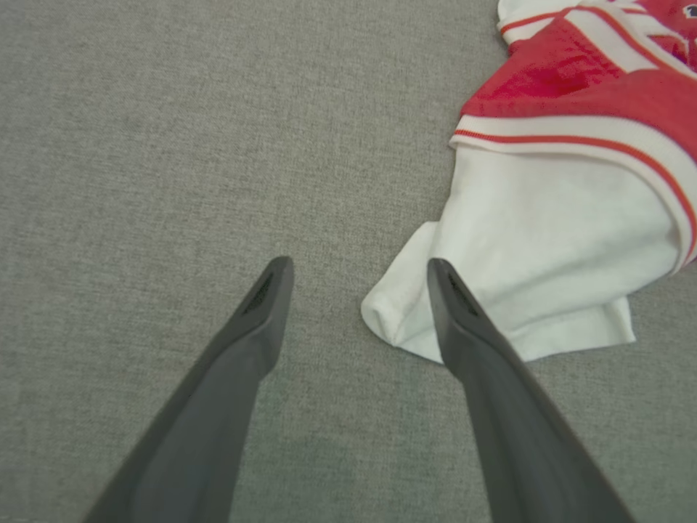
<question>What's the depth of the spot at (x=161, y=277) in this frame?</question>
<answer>130 millimetres.</answer>
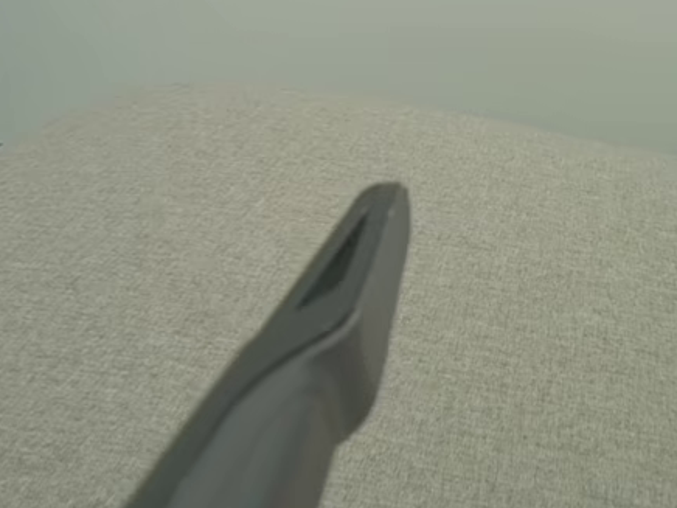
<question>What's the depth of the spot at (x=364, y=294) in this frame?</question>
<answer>88 millimetres.</answer>
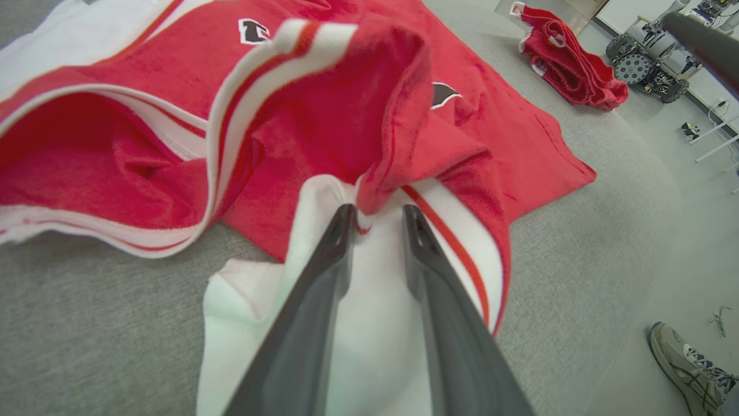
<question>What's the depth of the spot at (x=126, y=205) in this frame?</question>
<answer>110 millimetres.</answer>
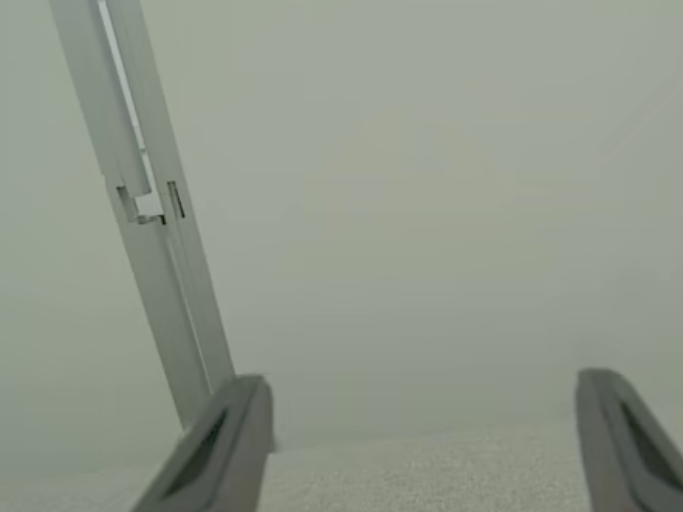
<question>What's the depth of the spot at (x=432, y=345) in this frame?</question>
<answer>756 millimetres.</answer>
